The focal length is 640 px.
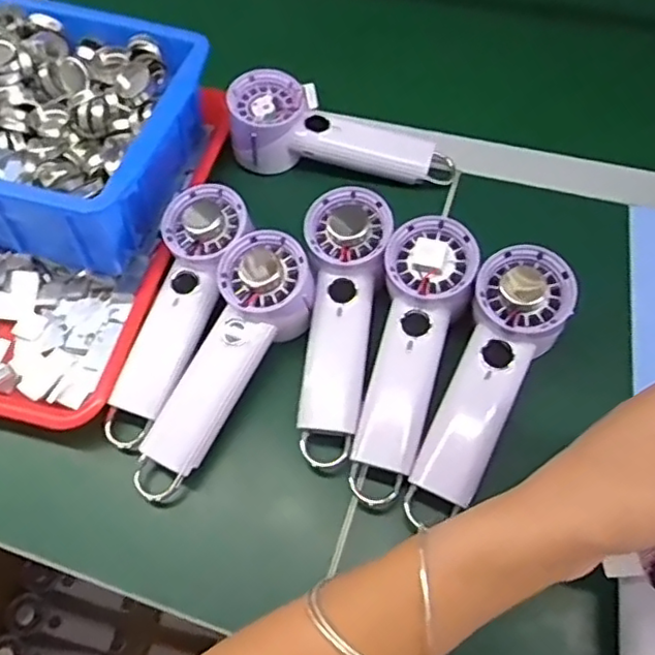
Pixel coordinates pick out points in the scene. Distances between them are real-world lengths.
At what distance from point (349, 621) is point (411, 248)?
25.3 cm

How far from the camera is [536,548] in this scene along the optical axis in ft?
0.872

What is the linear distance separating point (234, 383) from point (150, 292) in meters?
0.104

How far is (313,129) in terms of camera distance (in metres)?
0.537

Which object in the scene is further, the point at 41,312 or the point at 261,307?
the point at 41,312

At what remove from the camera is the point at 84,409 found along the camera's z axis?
451 mm

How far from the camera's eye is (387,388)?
43.8cm

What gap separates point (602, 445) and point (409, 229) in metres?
0.220

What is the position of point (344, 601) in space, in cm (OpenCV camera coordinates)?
(0.8, 12.5, 29.1)

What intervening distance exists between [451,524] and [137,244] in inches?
13.46

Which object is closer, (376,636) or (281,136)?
(376,636)

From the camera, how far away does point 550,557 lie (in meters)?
0.266

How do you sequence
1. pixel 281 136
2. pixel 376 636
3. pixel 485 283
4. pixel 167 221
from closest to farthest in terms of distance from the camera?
pixel 376 636 < pixel 485 283 < pixel 167 221 < pixel 281 136

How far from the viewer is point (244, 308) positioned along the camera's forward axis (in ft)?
1.452

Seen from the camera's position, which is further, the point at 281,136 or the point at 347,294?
the point at 281,136

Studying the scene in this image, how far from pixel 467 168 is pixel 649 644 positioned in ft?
1.231

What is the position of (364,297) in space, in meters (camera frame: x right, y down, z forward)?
(0.026, -0.022, 0.456)

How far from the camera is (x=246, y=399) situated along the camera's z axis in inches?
20.07

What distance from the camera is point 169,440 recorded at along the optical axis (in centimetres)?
43.2

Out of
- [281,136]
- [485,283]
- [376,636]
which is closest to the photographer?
[376,636]

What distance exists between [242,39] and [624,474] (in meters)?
0.809

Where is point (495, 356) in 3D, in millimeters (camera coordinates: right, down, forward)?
(110, 19, 421)

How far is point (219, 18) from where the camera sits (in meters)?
0.891
